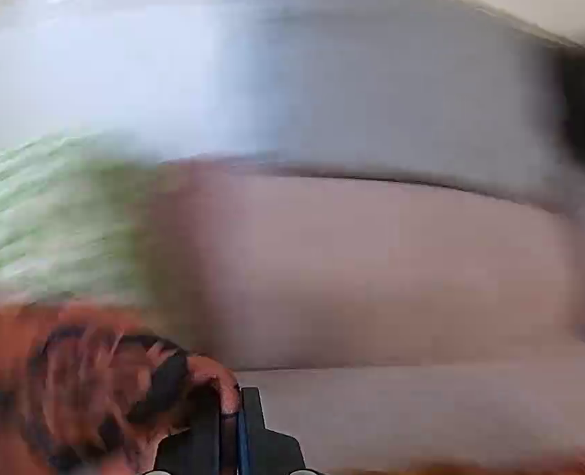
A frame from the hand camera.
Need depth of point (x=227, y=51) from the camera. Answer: 0.599m
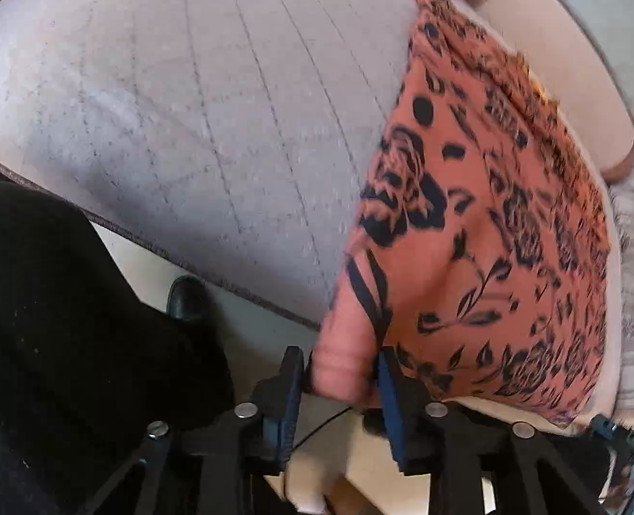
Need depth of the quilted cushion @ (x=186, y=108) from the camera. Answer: 0.124m
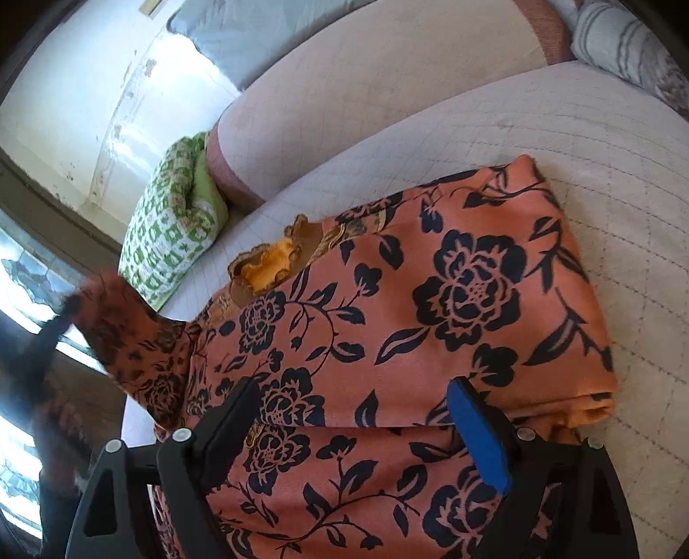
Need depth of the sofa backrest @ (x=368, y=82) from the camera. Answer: 0.299m
